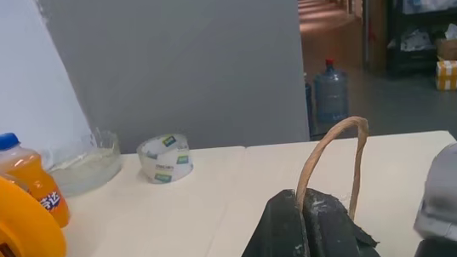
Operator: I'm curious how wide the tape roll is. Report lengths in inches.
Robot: I'd put it at 3 in.
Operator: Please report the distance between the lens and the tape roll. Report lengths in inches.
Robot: About 23 in.
